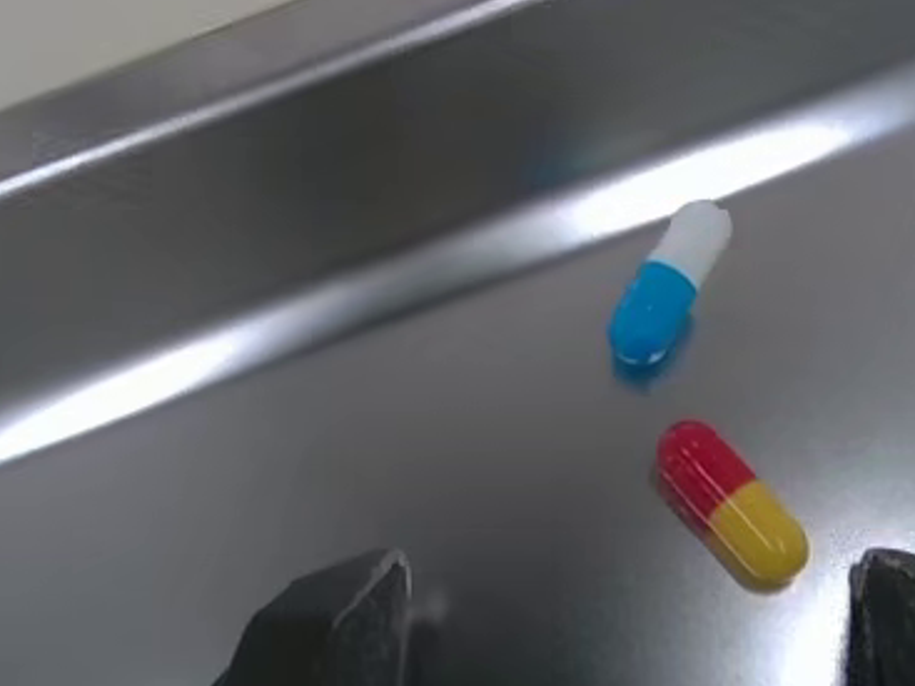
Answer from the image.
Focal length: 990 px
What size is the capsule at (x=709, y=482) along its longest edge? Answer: 0.021 meters
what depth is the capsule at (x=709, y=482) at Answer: 0.109 meters
